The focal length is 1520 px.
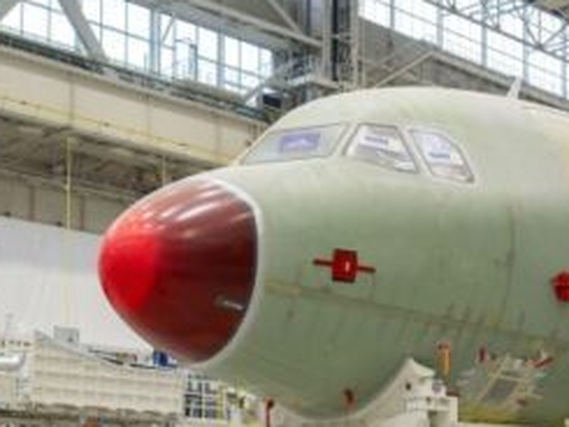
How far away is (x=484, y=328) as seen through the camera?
13.1 meters

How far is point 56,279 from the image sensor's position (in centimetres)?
3998

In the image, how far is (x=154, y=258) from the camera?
1180 centimetres

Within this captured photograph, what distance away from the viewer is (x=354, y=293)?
12.4 metres

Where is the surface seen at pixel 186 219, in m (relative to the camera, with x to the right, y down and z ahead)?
(-0.75, 0.05, 11.92)

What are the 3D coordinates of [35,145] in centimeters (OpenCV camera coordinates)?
(-637, -175, 4024)

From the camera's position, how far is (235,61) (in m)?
41.3

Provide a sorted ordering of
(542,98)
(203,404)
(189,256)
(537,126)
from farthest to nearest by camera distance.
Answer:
(542,98) > (203,404) > (537,126) > (189,256)

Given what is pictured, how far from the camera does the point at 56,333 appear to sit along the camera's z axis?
120 feet

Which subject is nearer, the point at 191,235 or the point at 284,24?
the point at 191,235

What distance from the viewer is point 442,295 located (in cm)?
1280

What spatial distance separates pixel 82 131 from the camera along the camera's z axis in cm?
3628

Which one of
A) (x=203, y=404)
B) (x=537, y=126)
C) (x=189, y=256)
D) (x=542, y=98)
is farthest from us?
(x=542, y=98)

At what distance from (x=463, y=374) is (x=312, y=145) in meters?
2.42

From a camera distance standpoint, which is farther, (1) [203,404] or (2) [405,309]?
(1) [203,404]

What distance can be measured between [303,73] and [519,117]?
27.1 metres

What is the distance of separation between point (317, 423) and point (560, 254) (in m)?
2.65

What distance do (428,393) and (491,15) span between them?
108 feet

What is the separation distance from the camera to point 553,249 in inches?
528

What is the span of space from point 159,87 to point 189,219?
27.1m

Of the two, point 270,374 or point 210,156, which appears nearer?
point 270,374

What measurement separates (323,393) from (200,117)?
26.1 m

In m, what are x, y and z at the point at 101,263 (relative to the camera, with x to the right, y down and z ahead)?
(-1.47, 0.41, 12.48)
